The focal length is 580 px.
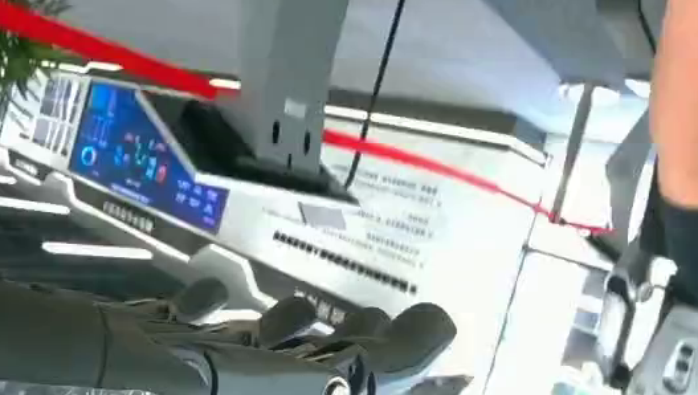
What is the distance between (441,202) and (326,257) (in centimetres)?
130.0

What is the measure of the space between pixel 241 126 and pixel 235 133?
4.0 centimetres

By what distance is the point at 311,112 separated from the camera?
4.135 feet

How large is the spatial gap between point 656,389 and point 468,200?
347.1 cm

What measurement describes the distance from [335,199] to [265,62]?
0.348 meters

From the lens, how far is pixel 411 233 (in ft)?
17.153

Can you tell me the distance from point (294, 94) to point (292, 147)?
0.372ft

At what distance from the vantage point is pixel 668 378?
156.5 centimetres

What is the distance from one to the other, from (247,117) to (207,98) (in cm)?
15.7

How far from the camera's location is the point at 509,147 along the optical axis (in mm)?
5081

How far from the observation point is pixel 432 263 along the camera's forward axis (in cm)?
510.4

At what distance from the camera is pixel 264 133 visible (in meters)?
1.161

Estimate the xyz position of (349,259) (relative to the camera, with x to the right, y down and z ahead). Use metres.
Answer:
(-0.017, 0.587, 5.550)

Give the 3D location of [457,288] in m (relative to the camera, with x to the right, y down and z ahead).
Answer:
(0.903, 0.770, 5.049)

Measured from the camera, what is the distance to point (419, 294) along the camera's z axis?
16.809ft

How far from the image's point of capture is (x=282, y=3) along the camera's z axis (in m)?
1.166

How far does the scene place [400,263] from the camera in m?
5.246

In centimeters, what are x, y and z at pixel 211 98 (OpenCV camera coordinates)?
(-31.4, -22.5, 127.3)
